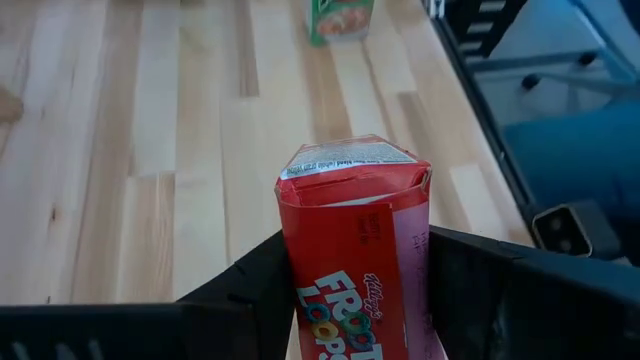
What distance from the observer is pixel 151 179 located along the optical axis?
30.2 cm

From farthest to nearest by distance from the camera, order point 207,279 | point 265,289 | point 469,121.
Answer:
point 469,121 → point 207,279 → point 265,289

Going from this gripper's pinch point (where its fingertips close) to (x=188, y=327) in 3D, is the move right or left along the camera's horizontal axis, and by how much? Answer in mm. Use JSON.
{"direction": "left", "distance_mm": 27}

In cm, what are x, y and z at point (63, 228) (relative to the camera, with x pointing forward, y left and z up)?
(27.7, 22.5, -3.9)

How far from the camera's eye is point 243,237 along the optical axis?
0.284 meters

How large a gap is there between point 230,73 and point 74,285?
0.827 feet

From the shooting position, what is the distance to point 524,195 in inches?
12.47

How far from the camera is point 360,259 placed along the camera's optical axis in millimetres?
81

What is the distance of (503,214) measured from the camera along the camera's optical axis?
309 mm

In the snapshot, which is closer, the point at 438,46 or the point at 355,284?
the point at 355,284

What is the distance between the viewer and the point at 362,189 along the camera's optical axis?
0.256ft

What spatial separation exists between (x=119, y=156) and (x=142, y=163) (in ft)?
0.081

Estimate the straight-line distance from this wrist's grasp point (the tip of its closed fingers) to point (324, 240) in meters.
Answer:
0.031

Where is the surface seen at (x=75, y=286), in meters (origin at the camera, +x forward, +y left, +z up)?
(0.258, 0.200, -0.083)

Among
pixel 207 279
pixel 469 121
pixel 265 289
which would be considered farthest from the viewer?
pixel 469 121

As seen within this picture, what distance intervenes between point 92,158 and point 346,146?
307mm

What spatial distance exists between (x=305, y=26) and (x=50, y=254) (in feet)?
1.171

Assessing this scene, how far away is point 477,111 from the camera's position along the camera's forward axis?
364mm

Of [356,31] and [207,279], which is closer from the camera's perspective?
[207,279]

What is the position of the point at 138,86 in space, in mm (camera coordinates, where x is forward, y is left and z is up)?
(349, 201, 106)

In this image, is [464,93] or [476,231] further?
[464,93]

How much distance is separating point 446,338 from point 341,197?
0.044 meters

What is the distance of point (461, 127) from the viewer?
1.156 ft

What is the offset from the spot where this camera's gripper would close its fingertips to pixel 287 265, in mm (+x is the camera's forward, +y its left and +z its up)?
(-25, 19, -2)

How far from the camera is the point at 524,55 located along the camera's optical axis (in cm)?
164.0

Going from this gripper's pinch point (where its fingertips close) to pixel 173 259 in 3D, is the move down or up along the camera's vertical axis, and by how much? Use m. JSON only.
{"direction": "down", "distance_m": 0.045}

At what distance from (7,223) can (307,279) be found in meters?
0.330
